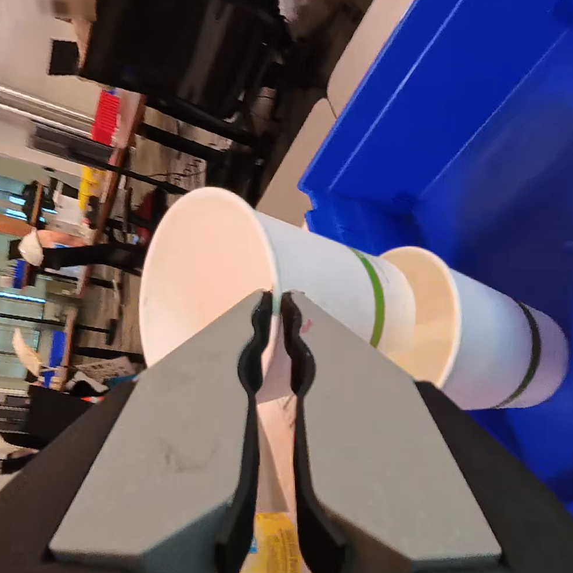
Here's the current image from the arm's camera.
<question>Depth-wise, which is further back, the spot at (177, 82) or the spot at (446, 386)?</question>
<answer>spot at (177, 82)</answer>
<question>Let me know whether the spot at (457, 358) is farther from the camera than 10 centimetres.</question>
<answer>yep</answer>
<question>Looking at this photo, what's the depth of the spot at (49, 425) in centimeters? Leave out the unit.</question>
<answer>194.6</answer>
